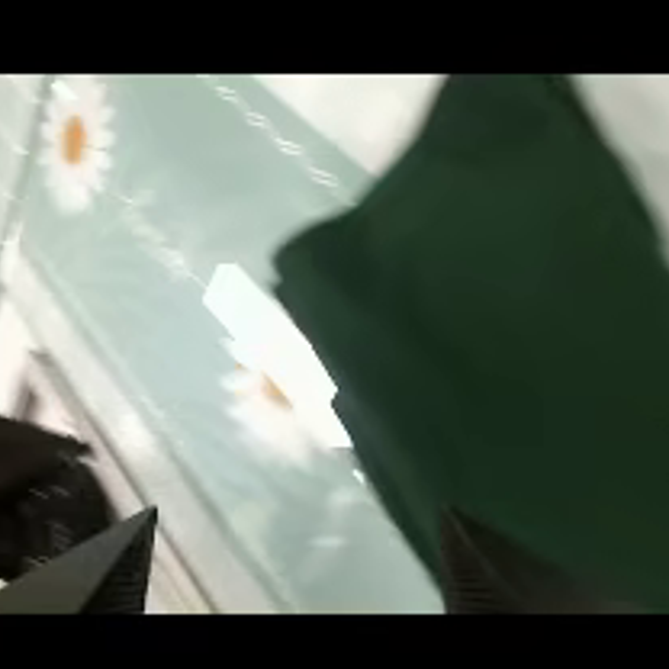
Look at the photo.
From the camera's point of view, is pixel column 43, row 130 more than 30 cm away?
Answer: Yes
